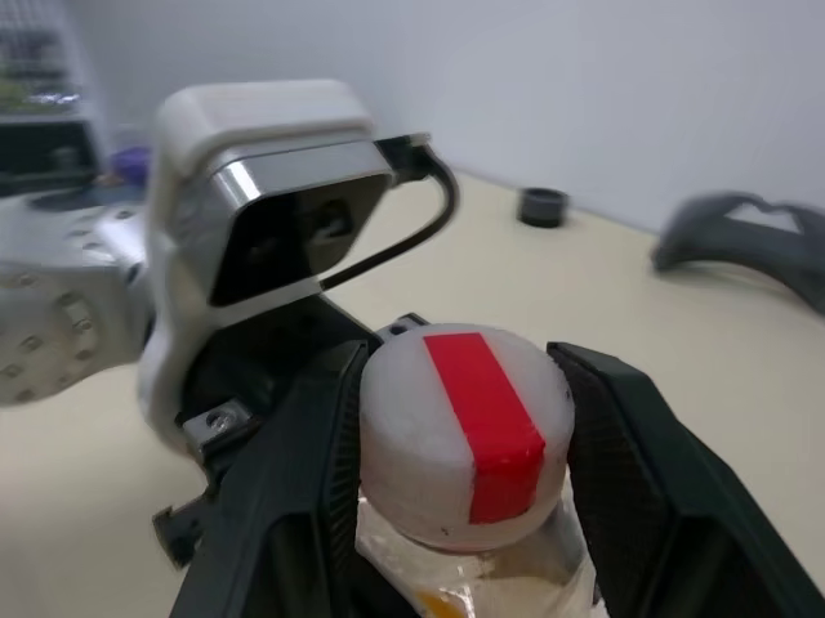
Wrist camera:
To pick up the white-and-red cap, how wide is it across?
approximately 1.3 in

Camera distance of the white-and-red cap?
approximately 3.0 in

